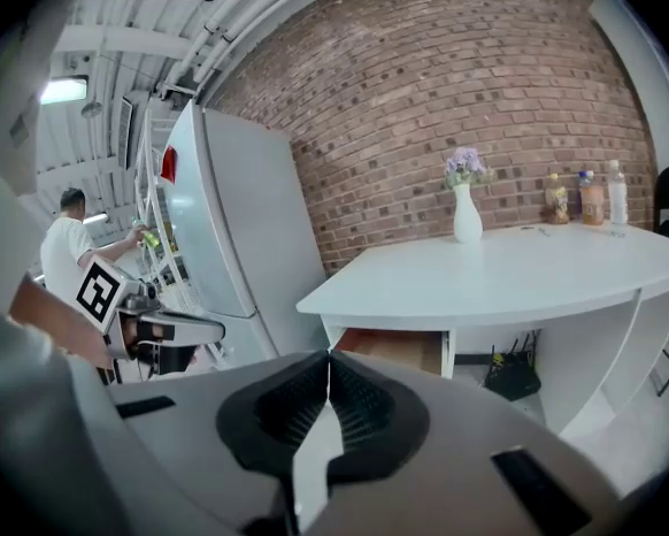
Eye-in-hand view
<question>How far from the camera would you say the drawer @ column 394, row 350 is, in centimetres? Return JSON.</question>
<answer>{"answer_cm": 44.5}</answer>
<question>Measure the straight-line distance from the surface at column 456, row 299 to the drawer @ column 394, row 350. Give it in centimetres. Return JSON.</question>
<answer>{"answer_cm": 25.2}</answer>
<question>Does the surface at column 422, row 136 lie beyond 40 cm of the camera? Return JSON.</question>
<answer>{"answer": true}</answer>
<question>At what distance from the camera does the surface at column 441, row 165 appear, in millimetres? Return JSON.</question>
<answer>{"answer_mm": 617}</answer>
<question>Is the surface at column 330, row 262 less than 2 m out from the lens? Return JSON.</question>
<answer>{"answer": true}</answer>
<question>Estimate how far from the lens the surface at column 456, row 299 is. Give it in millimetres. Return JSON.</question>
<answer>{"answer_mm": 269}</answer>
